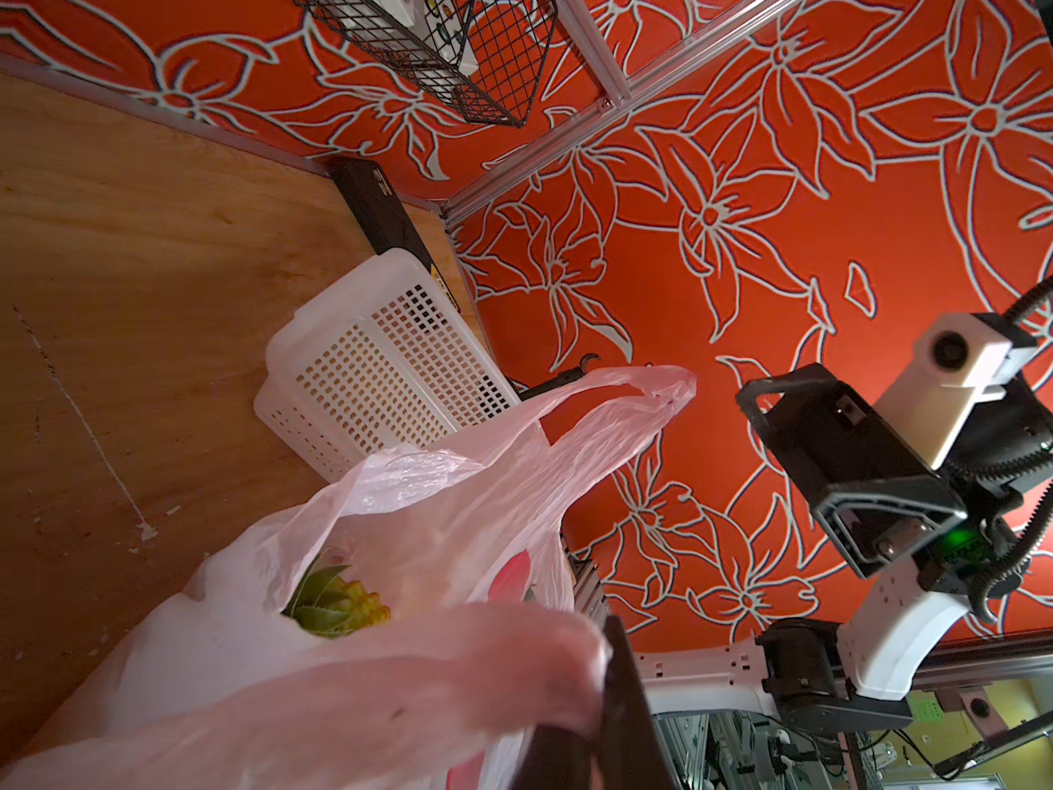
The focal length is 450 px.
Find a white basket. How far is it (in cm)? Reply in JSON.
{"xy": [384, 375], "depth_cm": 59.5}
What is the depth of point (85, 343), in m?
0.34
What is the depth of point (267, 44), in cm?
45.8
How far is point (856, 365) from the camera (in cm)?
72.6
